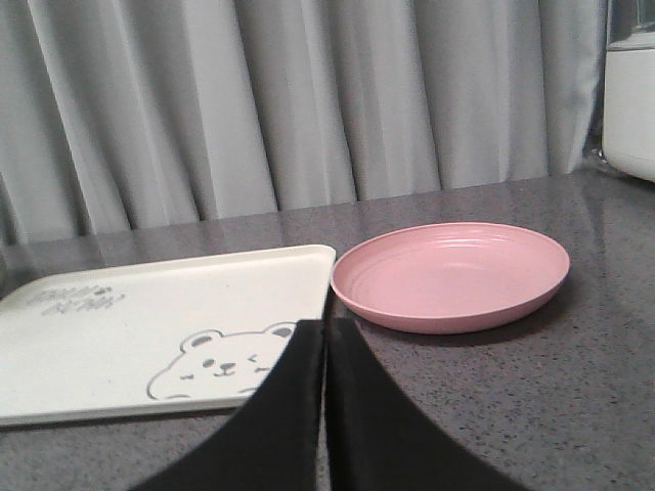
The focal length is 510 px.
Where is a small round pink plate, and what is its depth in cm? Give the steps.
Position in the image: (461, 276)
Edges: (332, 277), (564, 277)
Span in pixels = 564 - 332 = 232 px
Actual span ≈ 18.8 cm
Depth = focal length * actual span / span in pixels = 510 * 18.8 / 232 = 41.3 cm
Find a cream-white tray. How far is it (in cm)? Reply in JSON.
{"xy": [185, 335], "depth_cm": 44.2}
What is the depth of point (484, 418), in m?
0.294
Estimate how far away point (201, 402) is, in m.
0.342
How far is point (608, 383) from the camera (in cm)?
30.6
